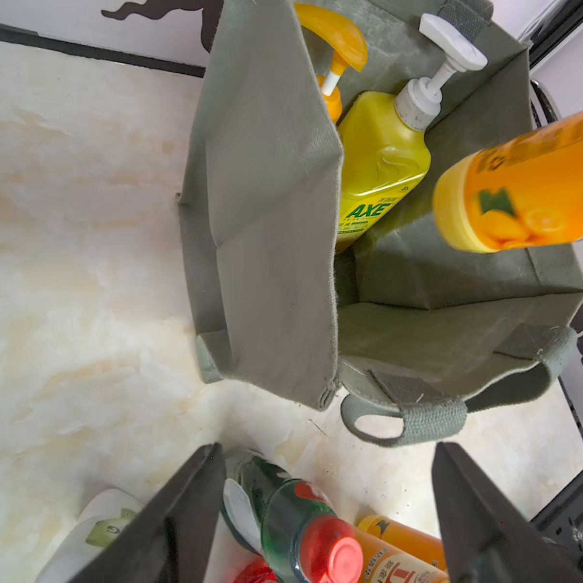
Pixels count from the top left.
Prompt: Which side border of the image, right or left, has less space between it and the grey-green fabric bag at pixel (439, 333)?
Response: Right

Prompt: After turning the printed photo 180 degrees, which side of the white bottle at pixel (106, 527) is the small orange bottle at pixel (401, 535) on, left or right?
Response: Left

Prompt: A rangefinder aimed at the small orange bottle at pixel (401, 535) accidentally measured the white bottle at pixel (106, 527) instead. Is the resulting reading for the small orange bottle at pixel (401, 535) too low or too high?
Response: Too low

Prompt: If the aim is to nudge the small orange bottle at pixel (401, 535) so it ends up nearer the white bottle at pixel (106, 527), should the gripper contact the small orange bottle at pixel (401, 535) on its left or right side from the camera's perspective?
Response: Right

Prompt: Under the rule 'ignore the small orange bottle at pixel (401, 535) unless it is the nearer of it and the white bottle at pixel (106, 527) to the lens', is the small orange bottle at pixel (401, 535) ignored?
Response: Yes

